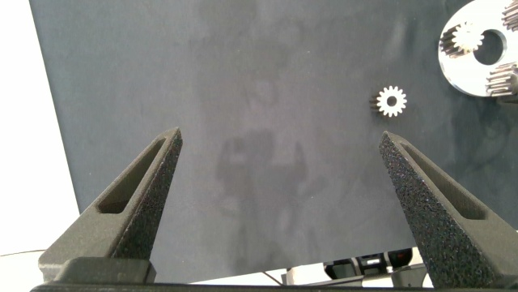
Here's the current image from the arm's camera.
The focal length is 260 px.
### If the camera pans steadily, which direction, right or left, keeps the silver gear at [461, 40] in view the longest? Return JSON.
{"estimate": "right"}

### If the screen darkens row by row starting at the bottom, which of the silver gear at [461, 40] or the smaller gear at [391, 100] goes dark first? Return JSON.
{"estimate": "the smaller gear"}

### If the centre marker had to be moved to sit on the silver gear at [461, 40], should the marker go left or right? Return JSON.
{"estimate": "right"}

